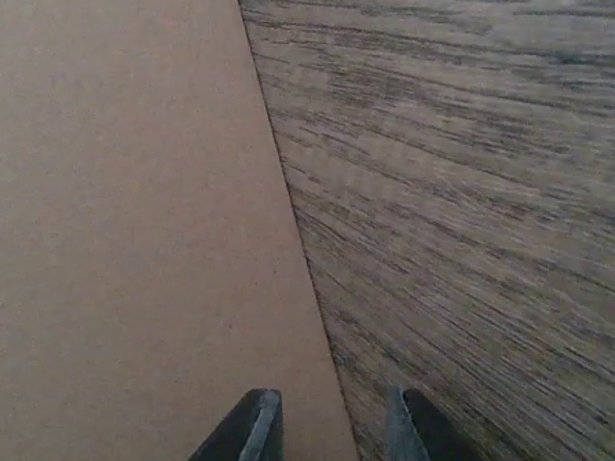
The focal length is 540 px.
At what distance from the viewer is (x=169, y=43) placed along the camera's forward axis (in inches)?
4.70

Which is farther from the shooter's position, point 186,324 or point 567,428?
point 186,324

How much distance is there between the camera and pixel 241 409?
0.083 meters

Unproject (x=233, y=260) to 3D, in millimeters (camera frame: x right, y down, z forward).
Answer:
(-15, 6, 109)

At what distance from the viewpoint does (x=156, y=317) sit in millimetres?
94

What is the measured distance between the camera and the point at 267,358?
0.344 feet

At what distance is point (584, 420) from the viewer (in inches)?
2.69

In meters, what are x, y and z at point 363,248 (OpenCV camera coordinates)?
(0.011, 0.003, 0.105)

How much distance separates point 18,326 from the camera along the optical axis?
3.17 inches

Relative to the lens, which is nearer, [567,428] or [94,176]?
[567,428]

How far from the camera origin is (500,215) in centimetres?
7.7

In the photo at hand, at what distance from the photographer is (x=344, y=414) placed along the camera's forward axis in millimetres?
113

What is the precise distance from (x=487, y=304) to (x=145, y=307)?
57mm

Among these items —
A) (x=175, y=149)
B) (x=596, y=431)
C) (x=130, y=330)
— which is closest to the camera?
(x=596, y=431)

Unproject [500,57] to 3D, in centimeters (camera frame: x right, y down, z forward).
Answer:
(2.7, -2.4, 7.4)

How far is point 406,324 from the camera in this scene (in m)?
0.096

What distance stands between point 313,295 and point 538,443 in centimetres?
5.8

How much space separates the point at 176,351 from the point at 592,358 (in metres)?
0.065

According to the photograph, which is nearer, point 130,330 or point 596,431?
point 596,431

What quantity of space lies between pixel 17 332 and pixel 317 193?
0.063 metres

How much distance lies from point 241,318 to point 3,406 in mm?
42

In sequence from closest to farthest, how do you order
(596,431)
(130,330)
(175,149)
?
(596,431) → (130,330) → (175,149)
